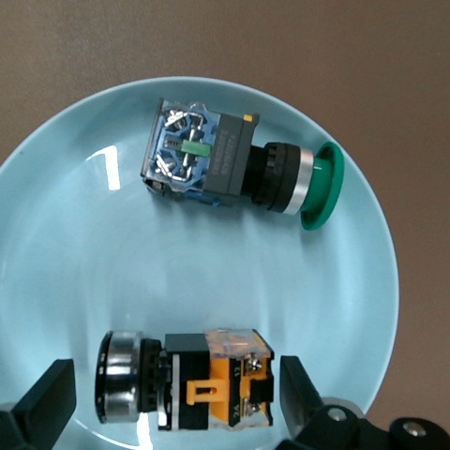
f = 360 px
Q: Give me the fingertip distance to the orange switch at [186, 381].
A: Approx. 1.3 inches.
